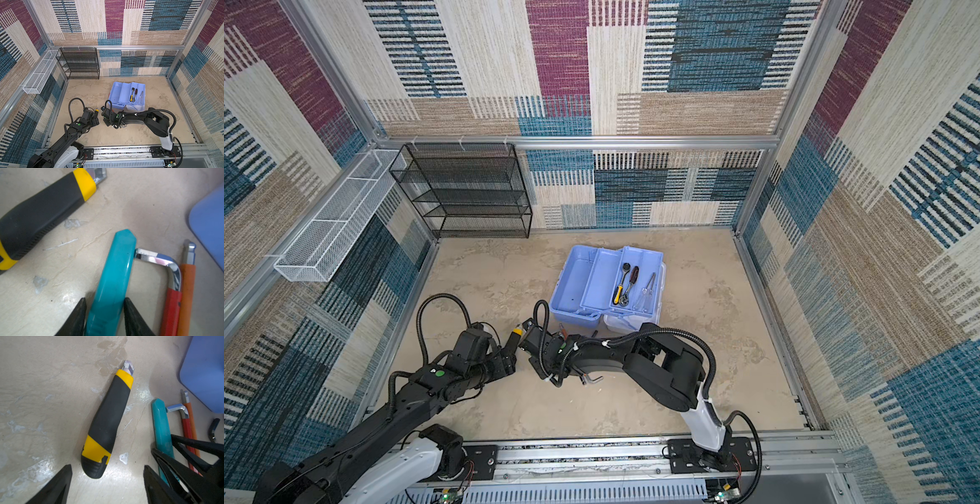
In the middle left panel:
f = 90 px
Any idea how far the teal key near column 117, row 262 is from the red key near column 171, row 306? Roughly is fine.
~6 cm.
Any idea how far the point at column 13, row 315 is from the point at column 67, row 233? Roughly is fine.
~10 cm.
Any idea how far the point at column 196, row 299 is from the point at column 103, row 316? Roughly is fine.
~10 cm.
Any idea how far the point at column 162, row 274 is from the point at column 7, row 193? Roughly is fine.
~20 cm.
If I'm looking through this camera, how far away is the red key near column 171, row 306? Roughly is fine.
~9 cm.
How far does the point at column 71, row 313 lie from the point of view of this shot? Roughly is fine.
~7 cm.
